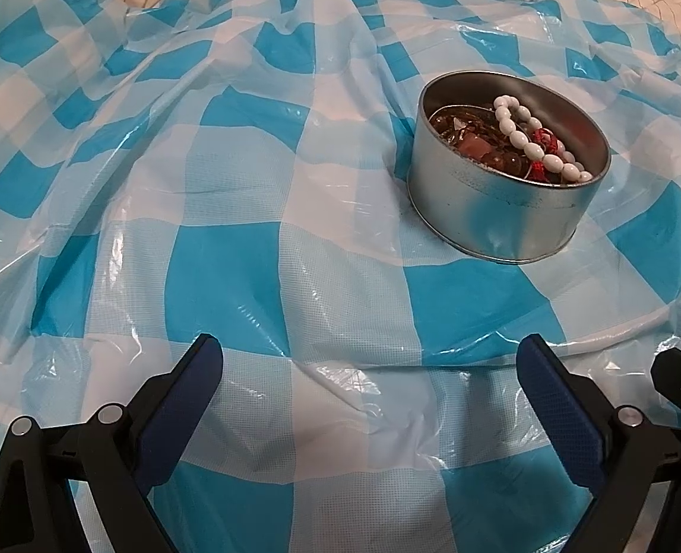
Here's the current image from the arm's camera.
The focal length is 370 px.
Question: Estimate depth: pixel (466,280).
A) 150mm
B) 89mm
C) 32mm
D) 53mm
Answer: A)

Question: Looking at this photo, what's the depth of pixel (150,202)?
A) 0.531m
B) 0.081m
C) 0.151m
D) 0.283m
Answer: C)

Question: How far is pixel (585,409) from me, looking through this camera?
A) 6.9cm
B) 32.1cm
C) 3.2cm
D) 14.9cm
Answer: A)

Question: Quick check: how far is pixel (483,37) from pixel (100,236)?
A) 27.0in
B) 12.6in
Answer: B)

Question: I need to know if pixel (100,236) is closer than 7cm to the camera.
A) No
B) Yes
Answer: A)

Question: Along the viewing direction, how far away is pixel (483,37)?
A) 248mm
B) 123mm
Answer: A)

